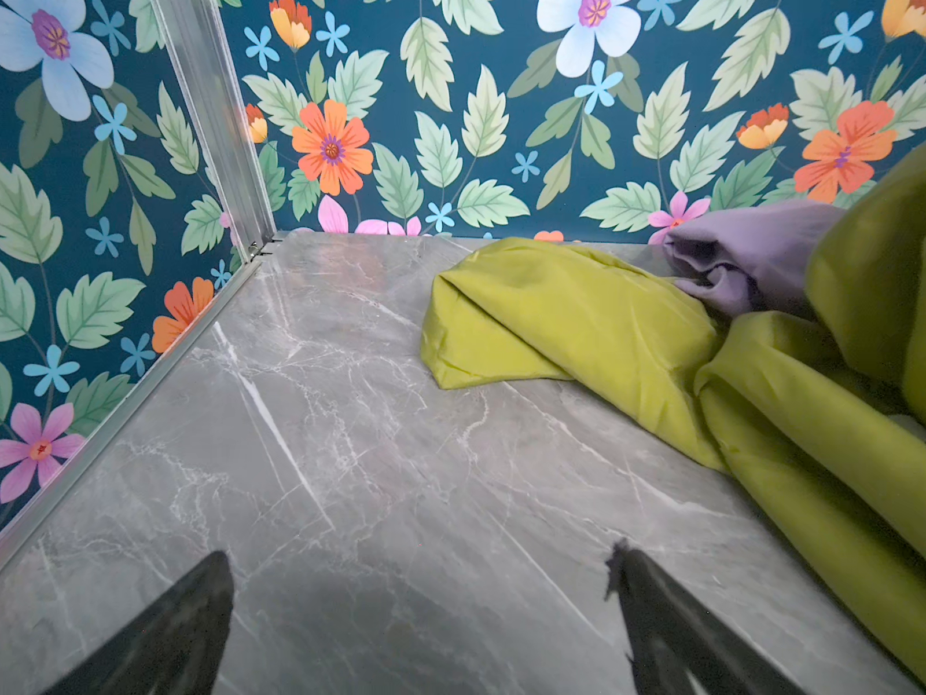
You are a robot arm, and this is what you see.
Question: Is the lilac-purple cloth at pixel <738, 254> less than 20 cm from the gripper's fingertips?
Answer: No.

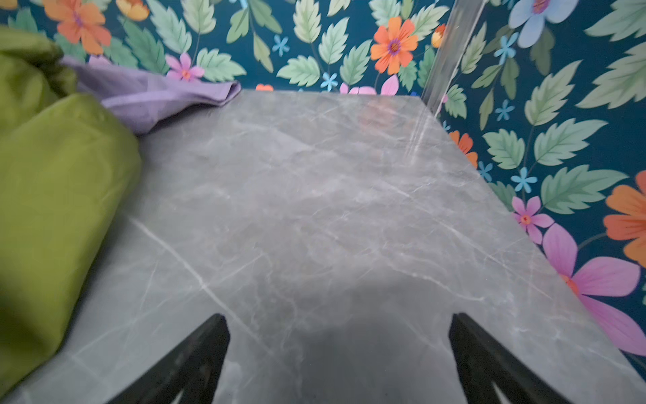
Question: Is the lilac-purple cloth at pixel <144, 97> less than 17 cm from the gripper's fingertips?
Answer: No.

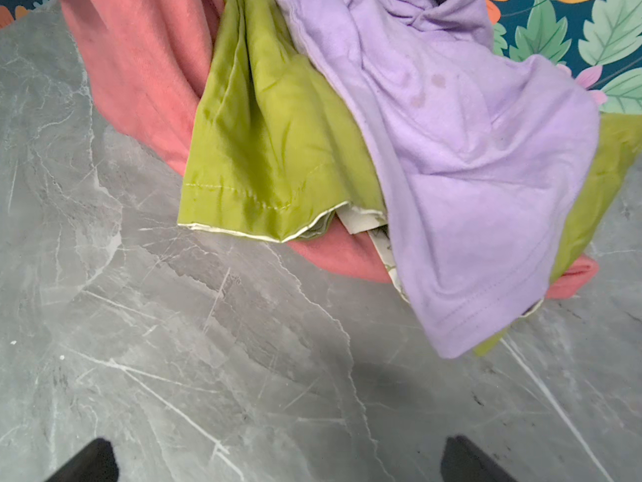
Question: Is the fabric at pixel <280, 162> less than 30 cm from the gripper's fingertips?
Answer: Yes.

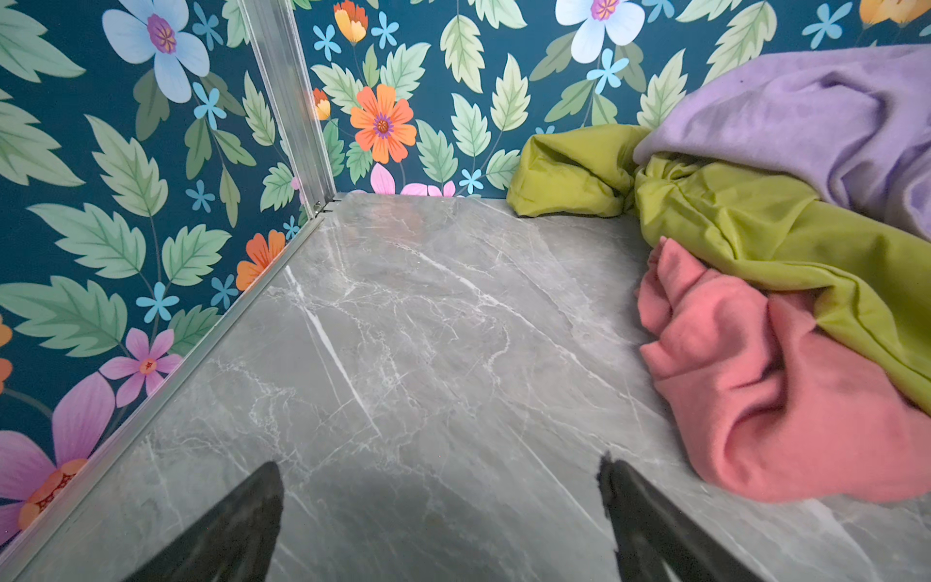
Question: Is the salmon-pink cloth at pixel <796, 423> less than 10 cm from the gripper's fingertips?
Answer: No.

